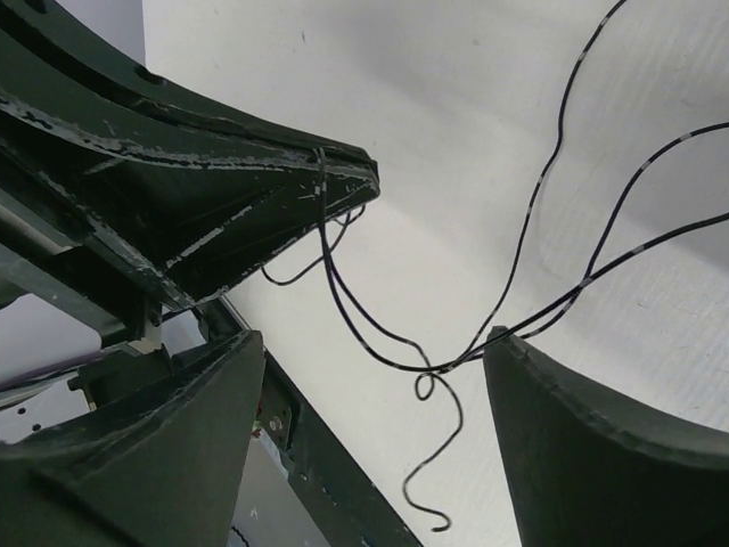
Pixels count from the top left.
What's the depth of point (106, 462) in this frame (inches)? 2.5 inches
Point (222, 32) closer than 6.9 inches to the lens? no
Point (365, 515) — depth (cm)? 39.3 centimeters
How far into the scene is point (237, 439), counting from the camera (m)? 0.118 meters
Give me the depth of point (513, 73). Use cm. 20.4 centimeters
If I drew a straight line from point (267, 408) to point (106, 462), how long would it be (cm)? 44.1 centimeters
